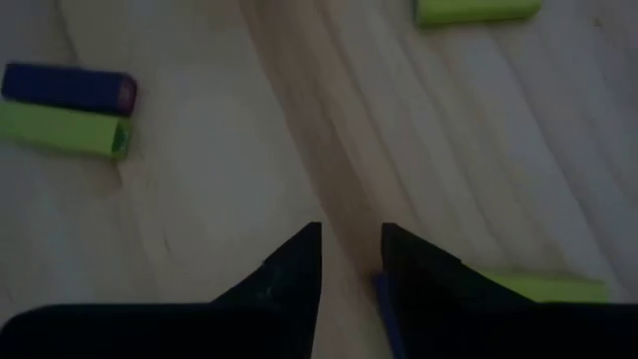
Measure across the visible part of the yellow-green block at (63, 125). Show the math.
Actual size ≈ 2.4 cm
Edge pixels: (60, 148), (66, 110)
Apparent size = √((66 − 60)² + (148 − 110)²) = 38 px
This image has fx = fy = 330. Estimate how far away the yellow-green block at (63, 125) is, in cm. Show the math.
Distance = focal length × actual size ÷ apparent size = 330 × 2.4 ÷ 38 = 20.8 cm
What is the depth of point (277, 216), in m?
0.196
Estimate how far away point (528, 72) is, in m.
0.203
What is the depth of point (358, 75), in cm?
20.6
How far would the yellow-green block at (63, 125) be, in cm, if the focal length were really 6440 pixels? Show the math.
Distance = focal length × actual size ÷ apparent size = 6440 × 2.4 ÷ 38 = 406.7 cm
